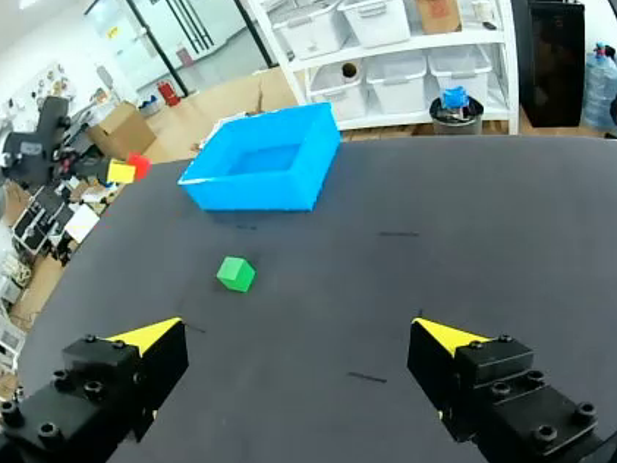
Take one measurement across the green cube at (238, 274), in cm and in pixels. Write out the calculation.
True size: about 4.6 cm
Opposite edges: (218, 268), (254, 280)
Size in the image = sqrt((254 - 218)^2 + (280 - 268)^2) = 38 px
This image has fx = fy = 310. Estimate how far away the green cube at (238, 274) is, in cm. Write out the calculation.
Depth = focal length * true size / size in the image = 310 * 4.6 / 38 = 37.5 cm
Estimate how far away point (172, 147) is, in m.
2.90
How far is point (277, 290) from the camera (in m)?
0.35
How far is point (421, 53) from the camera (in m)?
1.40
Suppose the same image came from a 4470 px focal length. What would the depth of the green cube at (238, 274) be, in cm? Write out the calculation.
Depth = focal length * true size / size in the image = 4470 * 4.6 / 38 = 541.1 cm
